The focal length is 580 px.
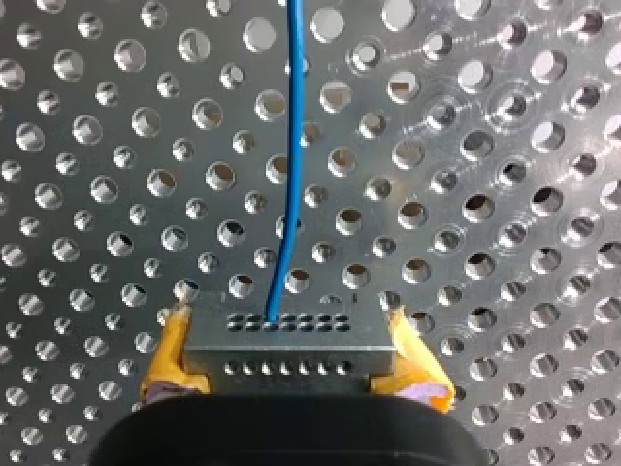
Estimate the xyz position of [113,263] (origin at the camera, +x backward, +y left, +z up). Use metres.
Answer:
(-0.204, 0.070, -0.011)

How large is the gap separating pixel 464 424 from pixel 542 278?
64 mm

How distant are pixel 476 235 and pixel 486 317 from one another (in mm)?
31

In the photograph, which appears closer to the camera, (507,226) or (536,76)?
(536,76)

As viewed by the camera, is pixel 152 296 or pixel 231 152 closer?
pixel 231 152

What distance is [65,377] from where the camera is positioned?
0.735 feet

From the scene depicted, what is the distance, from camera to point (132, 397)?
225 millimetres

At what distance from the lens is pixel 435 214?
19.0 centimetres

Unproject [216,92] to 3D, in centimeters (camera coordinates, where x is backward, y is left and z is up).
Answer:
(-17.9, 2.9, 4.3)

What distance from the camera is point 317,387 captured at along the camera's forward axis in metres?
0.117

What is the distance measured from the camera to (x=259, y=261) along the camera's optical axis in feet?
0.659

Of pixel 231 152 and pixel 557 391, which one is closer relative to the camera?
pixel 231 152

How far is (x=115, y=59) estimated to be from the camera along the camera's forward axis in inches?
7.00

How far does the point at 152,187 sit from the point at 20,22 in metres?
0.062

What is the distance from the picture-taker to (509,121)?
0.583 feet

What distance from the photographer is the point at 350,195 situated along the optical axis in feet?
0.621

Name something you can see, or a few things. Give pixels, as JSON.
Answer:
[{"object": "connector", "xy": [290, 336]}]

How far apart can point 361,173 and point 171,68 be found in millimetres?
67
